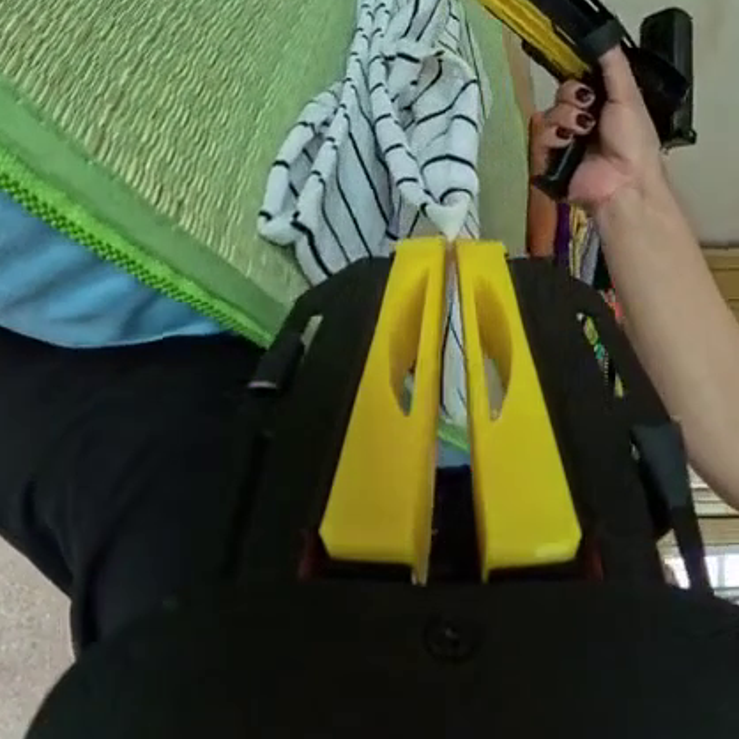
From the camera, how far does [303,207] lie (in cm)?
32.7

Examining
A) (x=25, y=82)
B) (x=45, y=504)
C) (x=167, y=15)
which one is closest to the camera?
(x=25, y=82)

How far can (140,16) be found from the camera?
0.21 metres

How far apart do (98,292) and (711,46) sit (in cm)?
214.5

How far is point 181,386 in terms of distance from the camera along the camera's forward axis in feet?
1.08

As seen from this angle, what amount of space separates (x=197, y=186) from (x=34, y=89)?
0.377 ft

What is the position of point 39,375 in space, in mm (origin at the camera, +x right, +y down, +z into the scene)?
(-242, 16, 332)

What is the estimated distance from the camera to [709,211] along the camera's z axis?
227.3 centimetres

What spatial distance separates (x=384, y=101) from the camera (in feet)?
1.25

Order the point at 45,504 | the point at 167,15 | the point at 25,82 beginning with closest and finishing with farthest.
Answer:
the point at 25,82, the point at 167,15, the point at 45,504

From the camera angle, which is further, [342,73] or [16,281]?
[342,73]

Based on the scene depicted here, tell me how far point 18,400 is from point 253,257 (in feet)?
0.69

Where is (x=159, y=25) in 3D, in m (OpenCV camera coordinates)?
(-0.125, -0.180, 0.223)

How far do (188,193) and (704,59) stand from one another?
208.8cm

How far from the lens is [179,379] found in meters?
0.33

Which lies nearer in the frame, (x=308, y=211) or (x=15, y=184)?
(x=15, y=184)

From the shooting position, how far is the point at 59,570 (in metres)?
0.33

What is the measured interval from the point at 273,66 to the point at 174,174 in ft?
0.46

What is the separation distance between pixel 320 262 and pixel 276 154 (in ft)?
0.28

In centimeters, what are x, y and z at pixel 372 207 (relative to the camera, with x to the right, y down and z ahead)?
(0.0, -13.3, 40.2)

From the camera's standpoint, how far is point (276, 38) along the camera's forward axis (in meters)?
0.32

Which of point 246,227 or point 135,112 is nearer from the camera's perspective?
point 135,112

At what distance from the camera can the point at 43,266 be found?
237mm
